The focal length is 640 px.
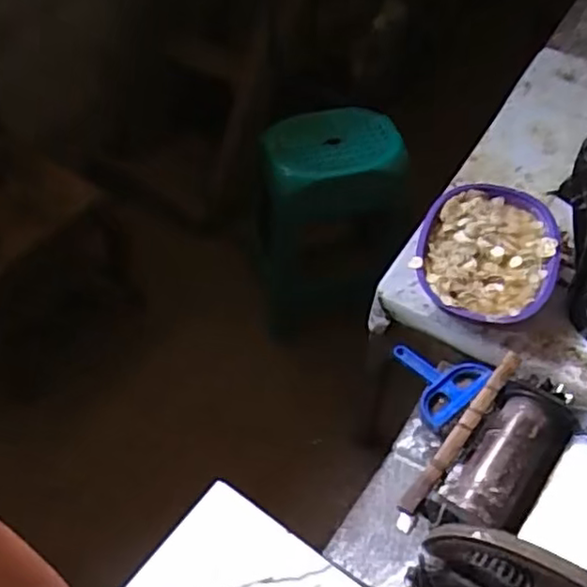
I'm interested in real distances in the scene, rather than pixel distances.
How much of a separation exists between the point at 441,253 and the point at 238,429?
0.968m

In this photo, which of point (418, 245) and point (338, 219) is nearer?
point (418, 245)

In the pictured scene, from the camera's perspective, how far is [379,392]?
167.7cm

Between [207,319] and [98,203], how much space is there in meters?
0.491

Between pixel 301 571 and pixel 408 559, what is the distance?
11.13 inches

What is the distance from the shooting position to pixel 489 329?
42.22 inches

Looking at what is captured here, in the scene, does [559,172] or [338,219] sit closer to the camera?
[559,172]

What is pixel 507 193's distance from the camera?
120.2 cm

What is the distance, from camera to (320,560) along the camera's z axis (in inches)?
23.44

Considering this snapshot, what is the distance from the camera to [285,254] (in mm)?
1744

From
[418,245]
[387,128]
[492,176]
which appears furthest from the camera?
[387,128]

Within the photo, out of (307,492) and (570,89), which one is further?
(307,492)

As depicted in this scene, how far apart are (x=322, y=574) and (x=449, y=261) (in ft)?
2.101

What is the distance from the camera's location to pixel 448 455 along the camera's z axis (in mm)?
656

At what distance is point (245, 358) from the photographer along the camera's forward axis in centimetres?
187.8

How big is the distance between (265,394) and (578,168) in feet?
3.631

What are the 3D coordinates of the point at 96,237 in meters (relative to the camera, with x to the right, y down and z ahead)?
(-0.510, -0.145, 1.629)

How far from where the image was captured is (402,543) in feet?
2.715

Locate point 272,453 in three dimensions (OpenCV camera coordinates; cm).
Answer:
(-6.1, 45.4, 181.3)

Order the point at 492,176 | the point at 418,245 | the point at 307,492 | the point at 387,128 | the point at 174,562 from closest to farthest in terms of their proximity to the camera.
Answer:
the point at 174,562, the point at 418,245, the point at 492,176, the point at 387,128, the point at 307,492

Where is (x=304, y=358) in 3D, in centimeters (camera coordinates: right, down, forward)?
(2.9, 18.4, 181.4)

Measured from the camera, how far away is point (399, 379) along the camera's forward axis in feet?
5.303

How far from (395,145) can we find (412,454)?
2.746ft
